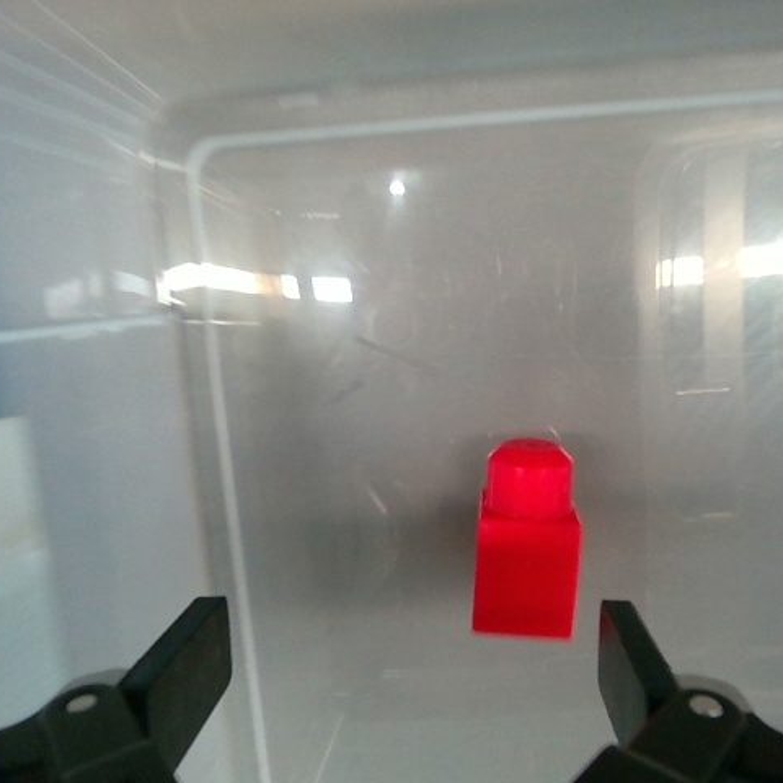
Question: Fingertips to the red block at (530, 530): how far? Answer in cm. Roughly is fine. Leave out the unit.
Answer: 4

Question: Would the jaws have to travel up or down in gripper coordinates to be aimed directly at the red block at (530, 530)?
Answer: up

